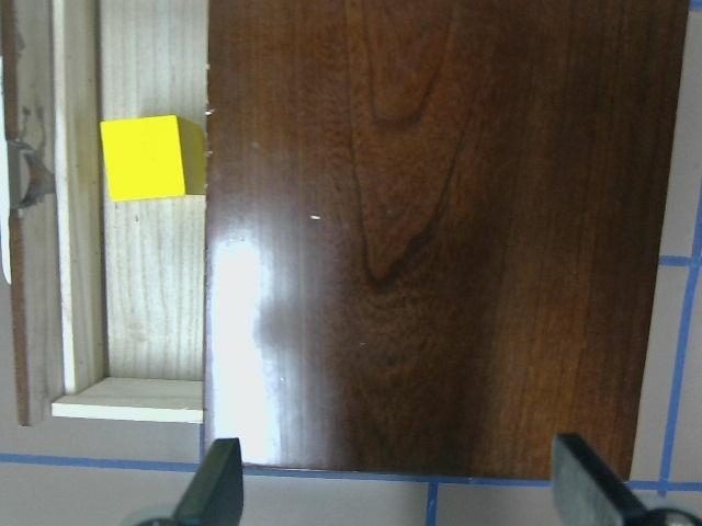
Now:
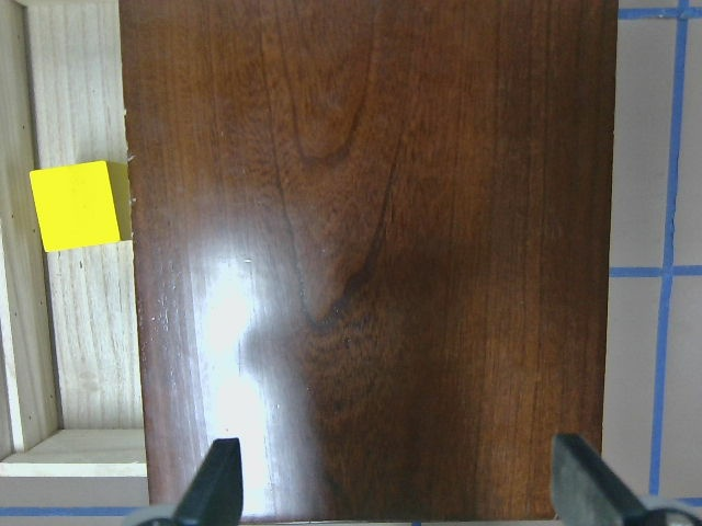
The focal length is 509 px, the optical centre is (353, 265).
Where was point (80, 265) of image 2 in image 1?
[136, 219]
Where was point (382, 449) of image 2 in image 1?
[430, 406]
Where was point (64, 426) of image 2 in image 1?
[110, 374]
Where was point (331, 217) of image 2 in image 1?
[399, 179]
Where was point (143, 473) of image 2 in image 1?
[195, 420]
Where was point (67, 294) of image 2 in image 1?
[121, 245]
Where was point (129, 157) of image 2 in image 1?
[208, 111]
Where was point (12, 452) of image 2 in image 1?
[63, 393]
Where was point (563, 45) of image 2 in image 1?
[633, 26]
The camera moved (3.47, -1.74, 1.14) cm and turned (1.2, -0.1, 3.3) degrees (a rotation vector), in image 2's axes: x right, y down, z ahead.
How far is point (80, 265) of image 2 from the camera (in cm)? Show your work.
Same point in image 1: (136, 219)
Lens distortion: small
With the camera's turn undone = (136, 219) rotated by (-1.2, 0.1, -3.3) degrees = (135, 242)
Shift in x = 135 - 80 = 55 px
Pixels from centre = 135 - 353 = -218 px
Depth = (focal length * move right - pixels from centre * move ahead) / shift = (509 * 3.47 - (-218) * 1.14) / 55 = (1766.23 - (-248.52)) / 55 = 2014.75 / 55 = 36.6 cm
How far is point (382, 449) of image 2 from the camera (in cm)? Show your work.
Same point in image 1: (430, 406)
Lens distortion: small
With the camera's turn undone = (430, 406) rotated by (-1.2, 0.1, -3.3) degrees = (440, 413)
Shift in x = 440 - 382 = 58 px
Pixels from centre = 440 - 353 = 87 px
Depth = (focal length * move right - pixels from centre * move ahead) / shift = (509 * 3.47 - 87 * 1.14) / 58 = (1766.23 - 99.18) / 58 = 1667.05 / 58 = 28.7 cm
